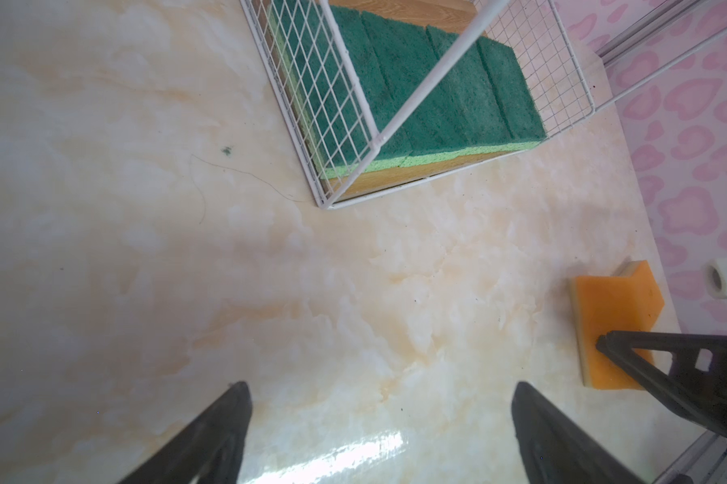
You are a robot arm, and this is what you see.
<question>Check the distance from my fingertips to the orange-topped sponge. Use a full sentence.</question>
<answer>The orange-topped sponge lies roughly 0.392 m from the fingertips.</answer>
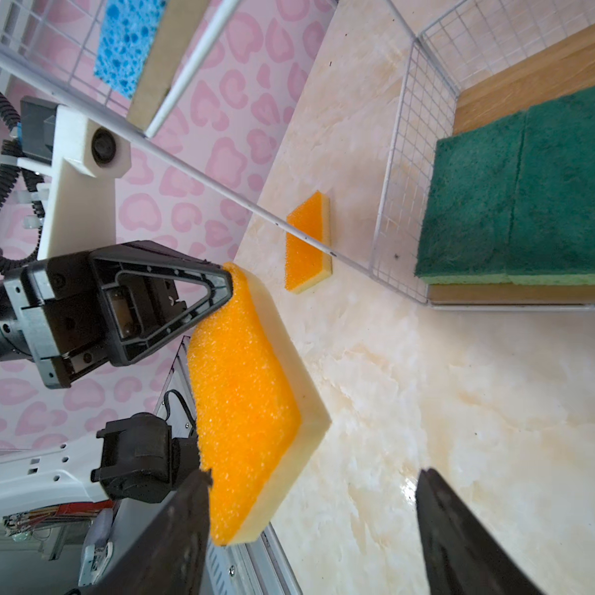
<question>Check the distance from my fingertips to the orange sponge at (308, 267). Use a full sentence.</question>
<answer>The orange sponge at (308, 267) lies roughly 0.337 m from the fingertips.</answer>
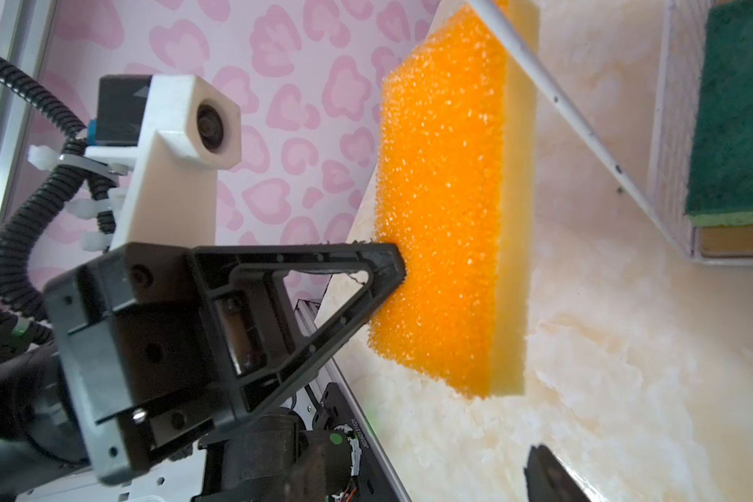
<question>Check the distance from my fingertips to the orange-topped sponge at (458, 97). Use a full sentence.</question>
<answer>The orange-topped sponge lies roughly 0.106 m from the fingertips.</answer>
